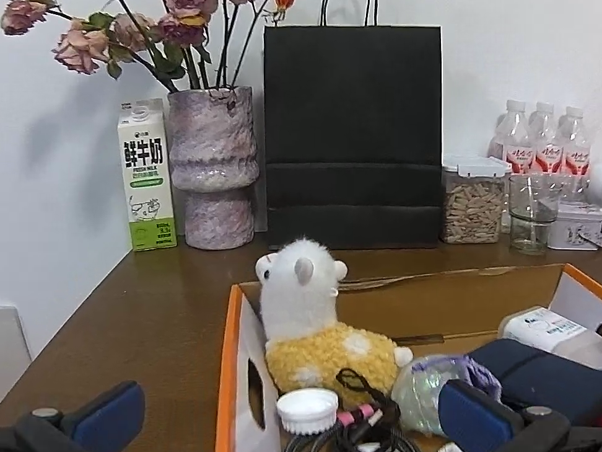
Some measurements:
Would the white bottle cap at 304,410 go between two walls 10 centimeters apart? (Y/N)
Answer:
Y
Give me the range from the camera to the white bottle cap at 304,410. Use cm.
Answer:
roughly 29.5 centimeters
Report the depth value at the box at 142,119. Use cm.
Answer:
roughly 64.7 centimeters
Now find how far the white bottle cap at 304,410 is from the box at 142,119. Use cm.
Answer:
roughly 52.9 centimeters
